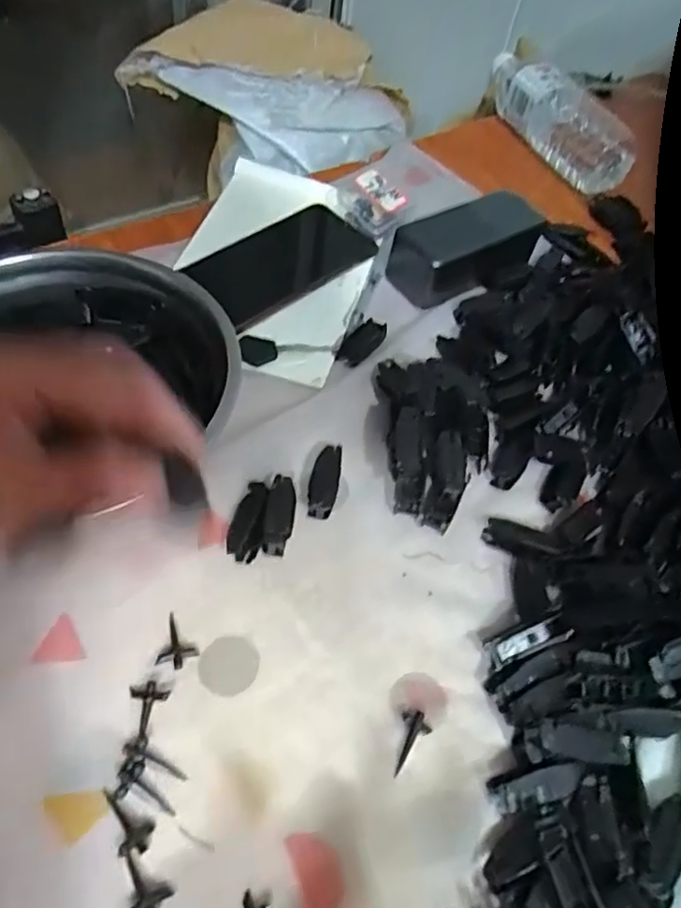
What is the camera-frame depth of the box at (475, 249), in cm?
50.7
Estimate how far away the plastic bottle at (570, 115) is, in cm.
63.9
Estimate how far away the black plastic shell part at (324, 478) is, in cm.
38.9
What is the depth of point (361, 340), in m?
0.453
